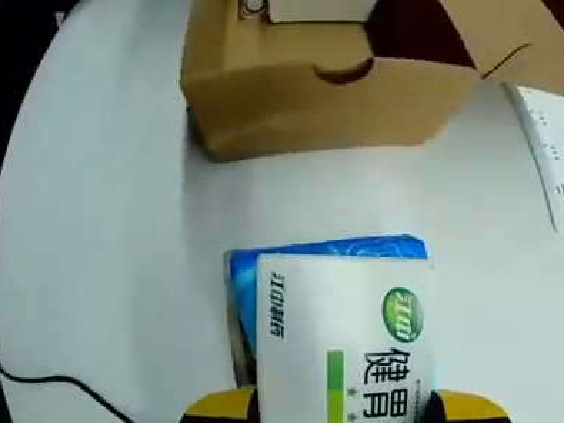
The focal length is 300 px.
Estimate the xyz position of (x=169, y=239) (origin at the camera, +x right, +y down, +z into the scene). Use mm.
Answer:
(-80, 17, 201)

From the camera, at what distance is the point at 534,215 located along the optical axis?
19.4 cm

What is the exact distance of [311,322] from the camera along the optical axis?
0.090 metres

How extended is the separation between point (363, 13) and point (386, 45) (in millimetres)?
46

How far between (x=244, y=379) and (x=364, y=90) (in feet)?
0.613

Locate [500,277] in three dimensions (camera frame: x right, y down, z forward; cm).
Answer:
(16.4, 4.6, 18.1)

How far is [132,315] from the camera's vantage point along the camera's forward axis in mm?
187

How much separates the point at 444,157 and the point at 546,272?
0.135m

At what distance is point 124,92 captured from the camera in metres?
0.243

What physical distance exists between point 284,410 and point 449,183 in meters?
0.196

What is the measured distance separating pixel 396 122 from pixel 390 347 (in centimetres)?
14.4

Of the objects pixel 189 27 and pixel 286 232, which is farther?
pixel 286 232

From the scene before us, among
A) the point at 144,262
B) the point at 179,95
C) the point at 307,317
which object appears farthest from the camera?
the point at 179,95

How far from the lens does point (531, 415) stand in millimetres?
143

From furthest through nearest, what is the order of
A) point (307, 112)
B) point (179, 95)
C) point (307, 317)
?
point (179, 95) > point (307, 112) > point (307, 317)

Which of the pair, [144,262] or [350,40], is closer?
[144,262]

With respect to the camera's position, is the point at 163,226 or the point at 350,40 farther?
the point at 350,40

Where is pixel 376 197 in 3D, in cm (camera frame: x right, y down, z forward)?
(6.5, -1.0, 20.2)

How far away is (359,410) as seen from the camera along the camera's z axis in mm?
81

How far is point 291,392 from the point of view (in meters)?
0.085

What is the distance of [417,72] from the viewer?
0.131 meters

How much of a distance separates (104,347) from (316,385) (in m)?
0.180

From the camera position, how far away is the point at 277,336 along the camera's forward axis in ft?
0.296
